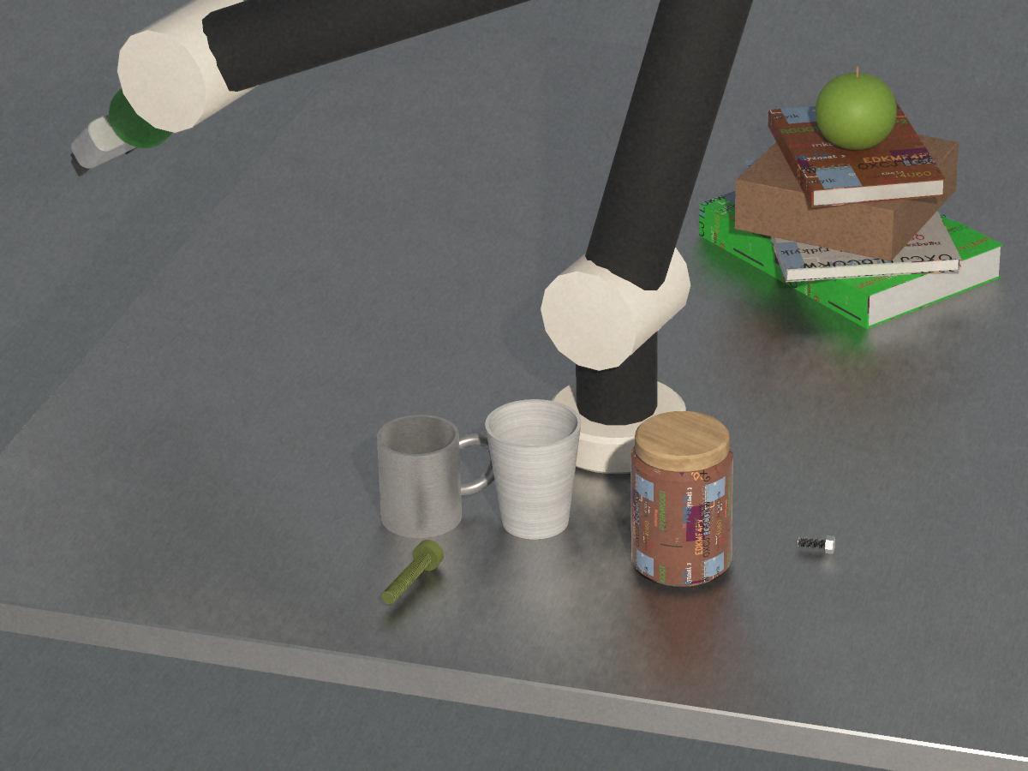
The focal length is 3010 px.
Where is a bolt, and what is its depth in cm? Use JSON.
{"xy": [819, 543], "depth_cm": 239.4}
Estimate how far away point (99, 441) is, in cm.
257.7
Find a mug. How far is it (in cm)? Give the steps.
Location: (424, 475)
Endpoints: (433, 415), (439, 534)
Apparent size = √((439 − 433)² + (534 − 415)²) = 119 px
True size ≈ 9.8 cm
Distance from the camera = focal length × true size / apparent size = 3010 × 9.8 / 119 = 247.9 cm
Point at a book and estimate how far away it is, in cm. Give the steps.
Location: (855, 169)
Endpoints: (786, 159), (924, 147)
Apparent size = √((924 − 786)² + (159 − 147)²) = 139 px
True size ≈ 12.9 cm
Distance from the camera = focal length × true size / apparent size = 3010 × 12.9 / 139 = 279.3 cm
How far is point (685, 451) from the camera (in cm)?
230.4
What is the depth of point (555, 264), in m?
2.851
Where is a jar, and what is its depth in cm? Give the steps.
Location: (682, 499)
Endpoints: (681, 411), (681, 586)
Apparent size = 586 − 411 = 175 px
True size ≈ 13.6 cm
Distance from the camera = focal length × true size / apparent size = 3010 × 13.6 / 175 = 233.9 cm
